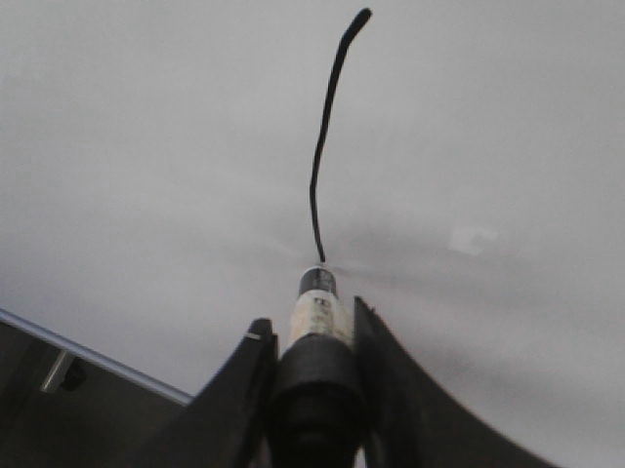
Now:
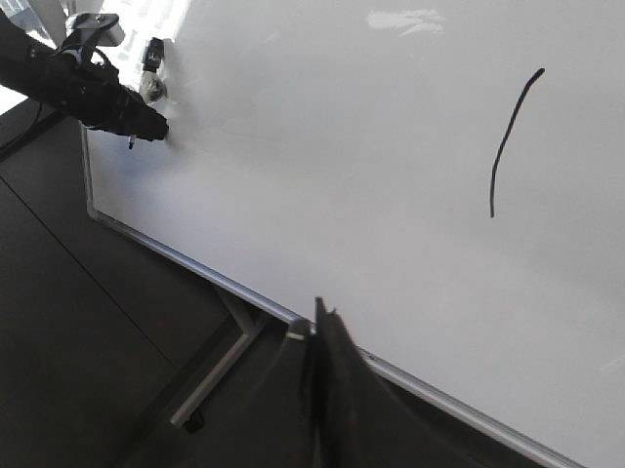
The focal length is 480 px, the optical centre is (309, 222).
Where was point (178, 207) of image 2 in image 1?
out of view
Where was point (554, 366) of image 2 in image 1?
hidden
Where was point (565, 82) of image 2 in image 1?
[409, 42]
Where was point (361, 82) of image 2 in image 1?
[54, 24]
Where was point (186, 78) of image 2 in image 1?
out of view
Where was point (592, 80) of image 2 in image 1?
[459, 41]
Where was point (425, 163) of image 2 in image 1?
[202, 172]
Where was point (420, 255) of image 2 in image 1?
[232, 299]
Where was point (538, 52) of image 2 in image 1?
out of view
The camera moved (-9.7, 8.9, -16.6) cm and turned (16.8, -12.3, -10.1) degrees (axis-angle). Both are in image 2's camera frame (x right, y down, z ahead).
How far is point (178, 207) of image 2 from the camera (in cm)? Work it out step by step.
In image 1: out of view, so can't triangulate
Estimated depth ~ 64.2 cm
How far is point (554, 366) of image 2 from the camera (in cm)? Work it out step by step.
In image 1: hidden, so can't triangulate
Estimated depth ~ 36.7 cm
